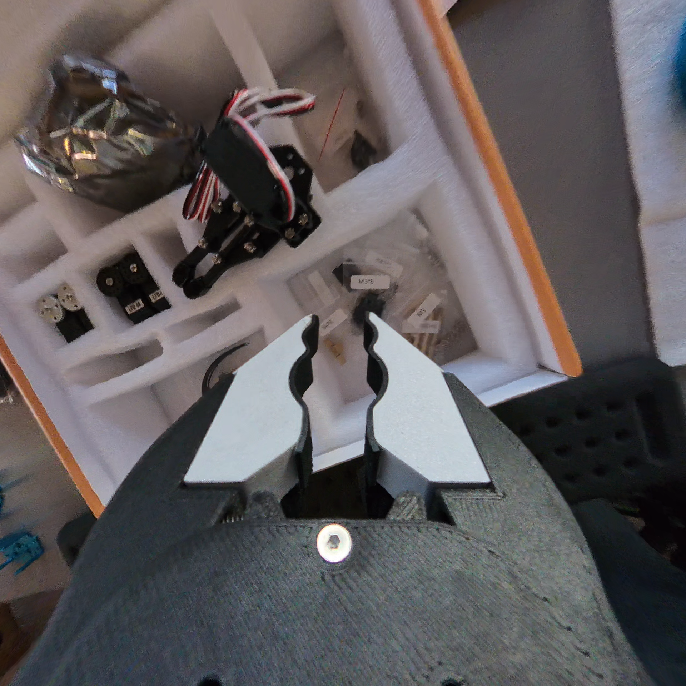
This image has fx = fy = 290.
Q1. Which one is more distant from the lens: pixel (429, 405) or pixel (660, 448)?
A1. pixel (660, 448)

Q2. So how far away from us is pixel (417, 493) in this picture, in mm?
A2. 64 millimetres

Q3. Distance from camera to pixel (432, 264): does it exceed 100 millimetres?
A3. yep

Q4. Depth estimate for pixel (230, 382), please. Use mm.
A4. 91 millimetres

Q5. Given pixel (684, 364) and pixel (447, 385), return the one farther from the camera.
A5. pixel (684, 364)

